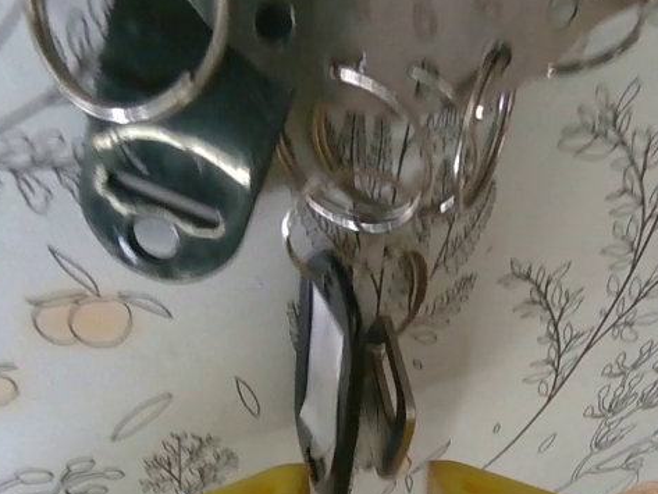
- How far from the camera would you say the black-headed key located at (178, 169) is?
A) 0.069 m B) 0.105 m C) 0.045 m D) 0.159 m
- A) 0.069 m
- Estimate how far from the lens the spot at pixel (437, 397) is.
A) 0.112 m B) 0.065 m C) 0.193 m
- A) 0.112 m
- Estimate how far the spot at pixel (11, 195) lies from the black-headed key located at (178, 169) in the physical scene. Measure in m.
- 0.022 m.
- Tell me the distance between the camera and the spot at pixel (362, 458).
A) 0.114 m B) 0.036 m C) 0.064 m D) 0.020 m
- A) 0.114 m
- Say the depth of the spot at pixel (628, 18).
A) 0.079 m B) 0.147 m
- A) 0.079 m
- Is the spot at pixel (206, 134) out past 0.1 m from the camera?
A) Yes B) No
- B) No
- How far away from the viewer does the spot at pixel (363, 297) sit?
A) 0.056 m B) 0.156 m C) 0.094 m
- C) 0.094 m
